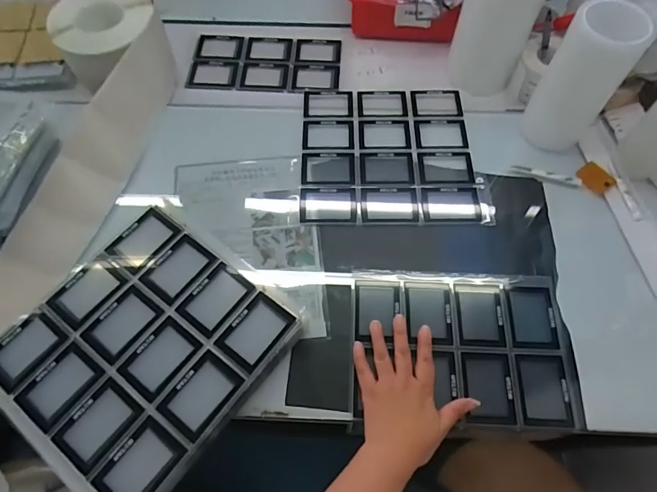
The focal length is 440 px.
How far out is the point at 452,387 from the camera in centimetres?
54.2

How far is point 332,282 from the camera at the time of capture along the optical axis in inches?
23.94

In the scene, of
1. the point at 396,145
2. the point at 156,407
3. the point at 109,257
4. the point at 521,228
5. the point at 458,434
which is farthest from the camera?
the point at 458,434

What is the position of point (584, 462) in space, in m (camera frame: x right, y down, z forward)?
(0.571, 0.485, 0.972)

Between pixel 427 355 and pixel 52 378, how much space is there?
0.45 meters

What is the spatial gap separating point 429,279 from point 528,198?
212 millimetres

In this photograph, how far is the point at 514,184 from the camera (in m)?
0.68

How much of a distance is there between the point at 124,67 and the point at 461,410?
0.68m

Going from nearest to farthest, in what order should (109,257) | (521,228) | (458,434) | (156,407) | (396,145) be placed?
1. (156,407)
2. (109,257)
3. (521,228)
4. (396,145)
5. (458,434)

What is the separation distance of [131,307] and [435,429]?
1.281 ft

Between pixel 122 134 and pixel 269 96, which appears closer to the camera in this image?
pixel 122 134

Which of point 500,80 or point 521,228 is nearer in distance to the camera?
point 521,228

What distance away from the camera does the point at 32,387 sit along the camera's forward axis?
50.3cm

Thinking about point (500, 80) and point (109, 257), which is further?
point (500, 80)

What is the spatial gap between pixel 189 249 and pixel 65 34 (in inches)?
17.14

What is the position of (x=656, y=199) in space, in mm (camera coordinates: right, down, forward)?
(490, -69, 651)

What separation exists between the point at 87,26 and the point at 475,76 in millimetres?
642

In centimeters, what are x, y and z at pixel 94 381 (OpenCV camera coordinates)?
(-27.3, 15.8, 50.7)

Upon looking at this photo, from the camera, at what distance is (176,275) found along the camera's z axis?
560 millimetres

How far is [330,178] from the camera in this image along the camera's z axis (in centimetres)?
68.2

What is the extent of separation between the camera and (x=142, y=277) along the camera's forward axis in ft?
1.84

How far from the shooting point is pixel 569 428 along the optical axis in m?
0.52

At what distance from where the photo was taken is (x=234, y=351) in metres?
0.52
